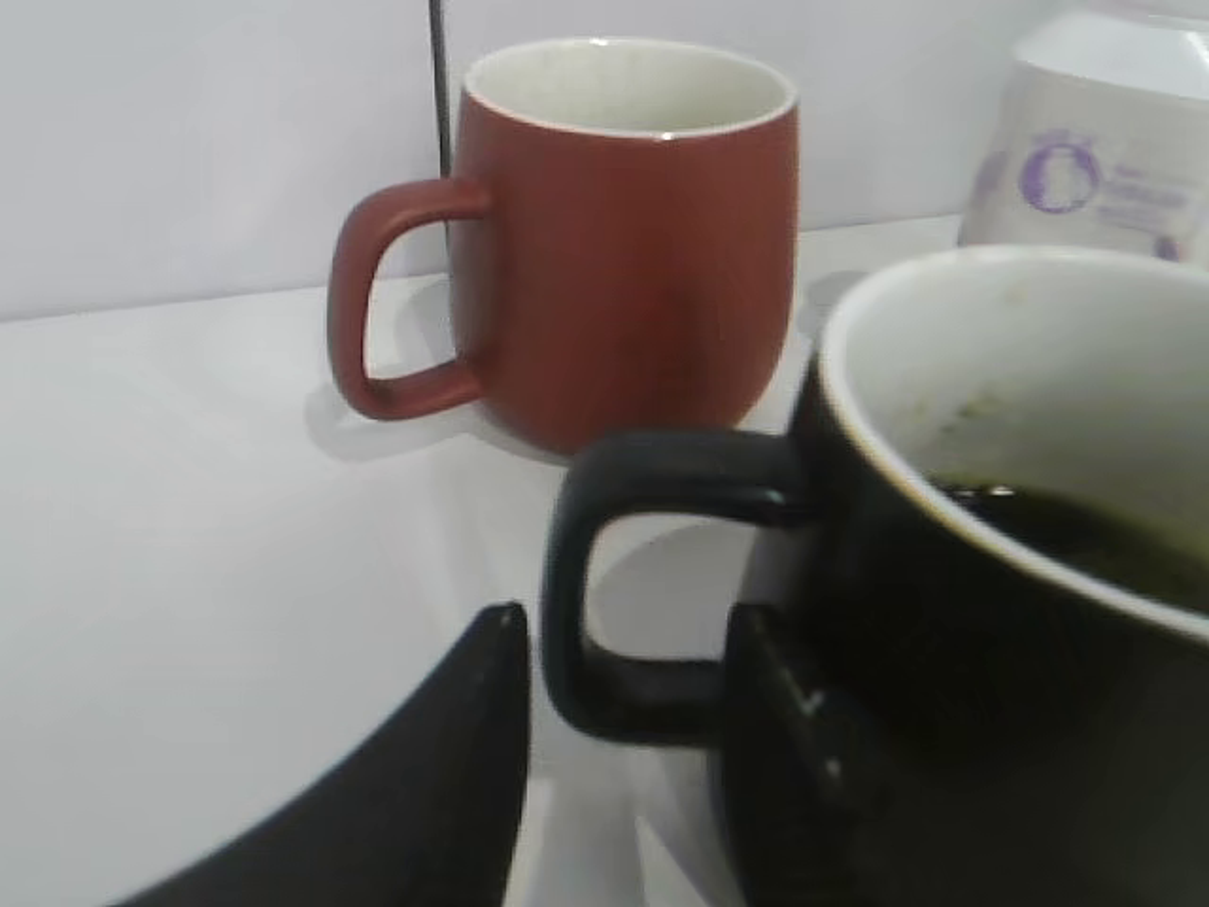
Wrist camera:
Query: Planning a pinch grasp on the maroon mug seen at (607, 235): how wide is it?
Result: 10.5 cm wide.
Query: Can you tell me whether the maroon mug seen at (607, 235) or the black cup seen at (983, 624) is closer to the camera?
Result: It looks like the black cup is nearer.
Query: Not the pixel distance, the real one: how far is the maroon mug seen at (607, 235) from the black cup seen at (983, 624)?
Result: Best guess: 12.7 cm.
